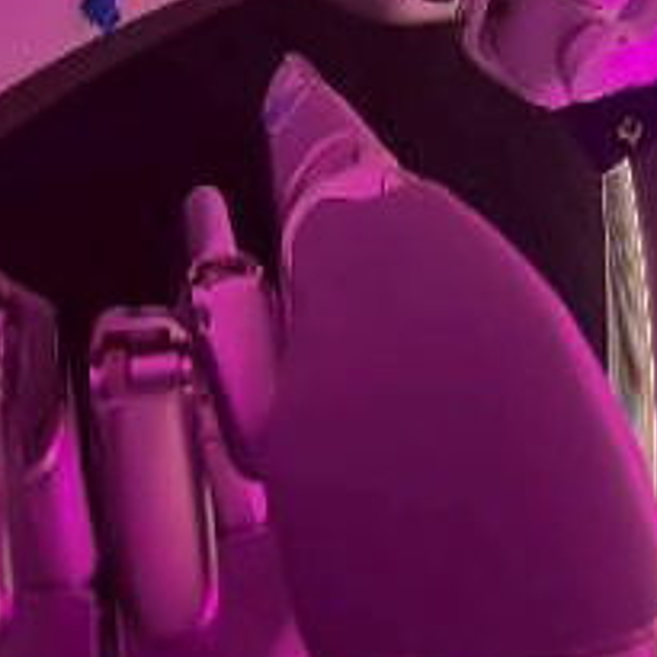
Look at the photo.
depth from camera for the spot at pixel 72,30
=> 23.0 centimeters
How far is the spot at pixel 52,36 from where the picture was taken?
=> 21.8 centimeters
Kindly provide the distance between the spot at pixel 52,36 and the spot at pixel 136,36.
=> 11.5 centimeters
